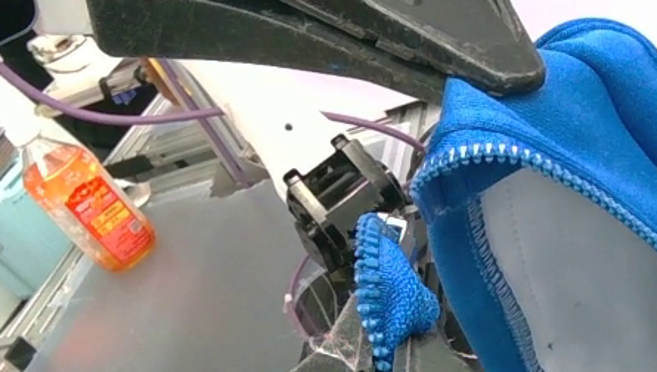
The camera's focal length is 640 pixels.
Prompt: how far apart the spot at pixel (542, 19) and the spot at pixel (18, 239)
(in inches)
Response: 82.5 inches

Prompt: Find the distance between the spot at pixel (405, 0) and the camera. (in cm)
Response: 15.2 centimeters

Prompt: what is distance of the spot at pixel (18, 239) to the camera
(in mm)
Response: 2333 millimeters

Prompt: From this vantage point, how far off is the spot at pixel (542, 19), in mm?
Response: 718 millimeters

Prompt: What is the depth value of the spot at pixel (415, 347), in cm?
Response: 10.2 centimeters

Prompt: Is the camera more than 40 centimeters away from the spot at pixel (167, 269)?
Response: yes

